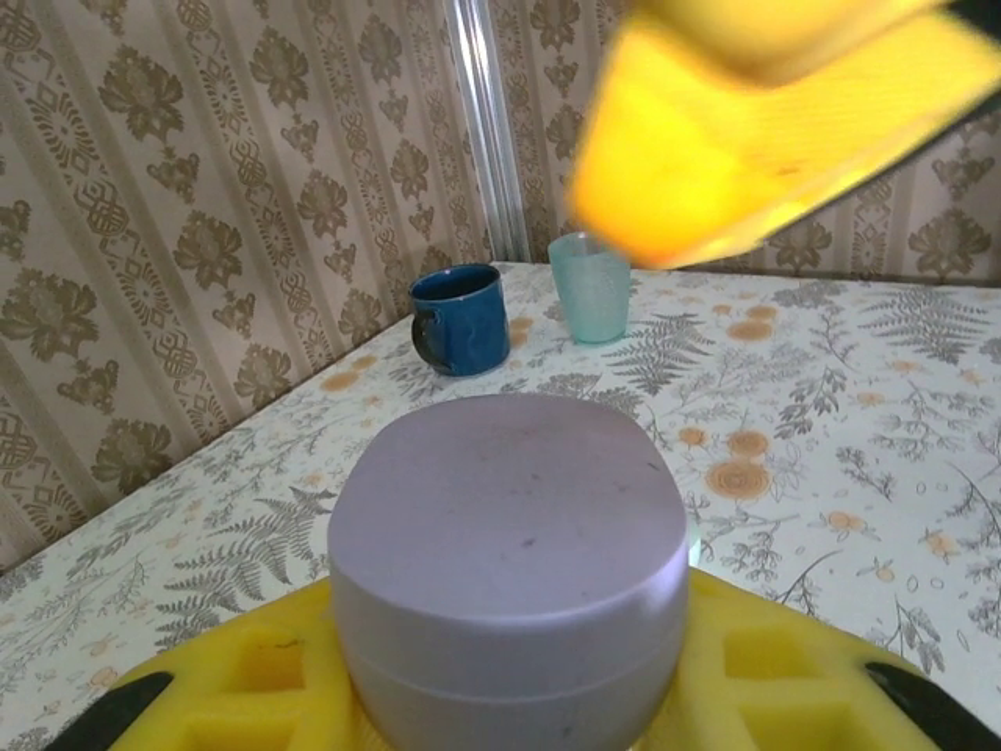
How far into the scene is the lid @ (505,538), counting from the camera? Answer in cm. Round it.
Approximately 6 centimeters
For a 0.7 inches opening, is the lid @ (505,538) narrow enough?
No
